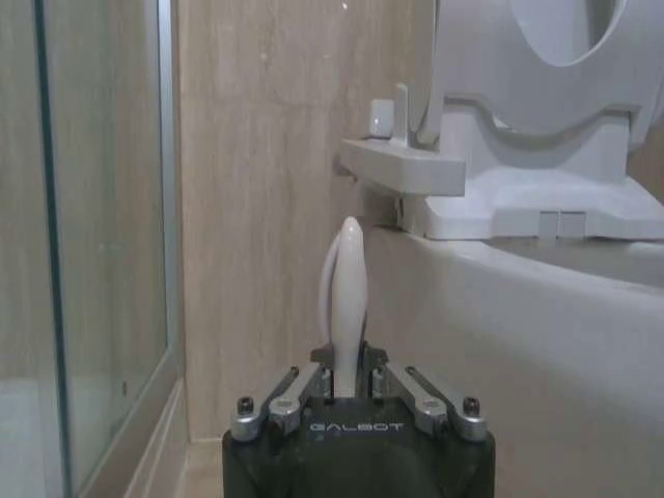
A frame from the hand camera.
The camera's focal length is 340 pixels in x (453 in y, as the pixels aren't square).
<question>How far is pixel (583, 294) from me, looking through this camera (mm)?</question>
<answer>249 millimetres.</answer>
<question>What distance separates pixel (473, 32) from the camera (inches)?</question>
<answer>About 17.5 inches.</answer>
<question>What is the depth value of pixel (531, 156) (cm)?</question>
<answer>The depth is 50.7 centimetres.</answer>
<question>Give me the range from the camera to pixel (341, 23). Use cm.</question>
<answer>76.3 centimetres or so.</answer>
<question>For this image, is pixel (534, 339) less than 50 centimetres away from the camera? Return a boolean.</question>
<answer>true</answer>
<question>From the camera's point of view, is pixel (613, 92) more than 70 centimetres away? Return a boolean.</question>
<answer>false</answer>
